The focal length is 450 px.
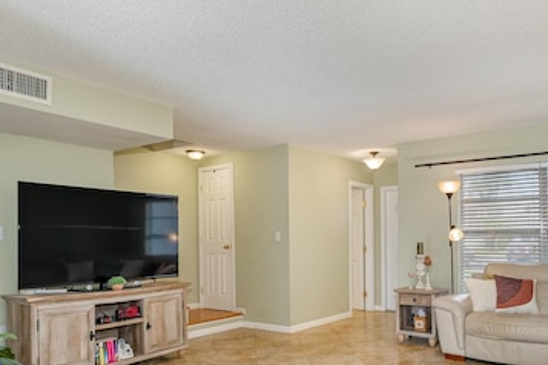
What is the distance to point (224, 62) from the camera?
129 inches

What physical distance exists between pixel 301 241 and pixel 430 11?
3.80m

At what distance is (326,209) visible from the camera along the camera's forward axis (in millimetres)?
6287

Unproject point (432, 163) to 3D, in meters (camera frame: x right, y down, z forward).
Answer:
(1.94, -0.23, 5.35)

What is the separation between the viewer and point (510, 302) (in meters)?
3.89

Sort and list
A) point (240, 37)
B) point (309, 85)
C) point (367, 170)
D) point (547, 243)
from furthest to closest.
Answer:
1. point (367, 170)
2. point (547, 243)
3. point (309, 85)
4. point (240, 37)

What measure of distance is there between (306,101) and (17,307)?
9.74 ft

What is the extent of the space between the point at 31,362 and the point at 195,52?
106 inches

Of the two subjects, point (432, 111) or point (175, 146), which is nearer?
point (432, 111)

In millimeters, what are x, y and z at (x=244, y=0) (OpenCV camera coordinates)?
(-128, -906, 2451)

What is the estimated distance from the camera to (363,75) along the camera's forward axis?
3428mm

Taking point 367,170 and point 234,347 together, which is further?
point 367,170

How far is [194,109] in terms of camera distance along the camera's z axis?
14.6ft

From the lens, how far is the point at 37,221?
4.08 metres

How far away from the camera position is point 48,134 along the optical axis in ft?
14.1

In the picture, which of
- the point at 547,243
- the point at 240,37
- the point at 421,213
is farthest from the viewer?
the point at 421,213

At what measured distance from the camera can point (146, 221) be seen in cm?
475

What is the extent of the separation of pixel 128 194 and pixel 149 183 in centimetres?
183

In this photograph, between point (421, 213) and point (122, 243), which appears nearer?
point (122, 243)

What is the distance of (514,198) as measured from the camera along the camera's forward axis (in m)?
4.70

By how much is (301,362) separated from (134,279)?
1.86 m

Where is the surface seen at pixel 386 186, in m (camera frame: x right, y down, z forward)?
(1.84, 0.07, 7.17)

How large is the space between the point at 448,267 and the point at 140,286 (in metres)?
3.43
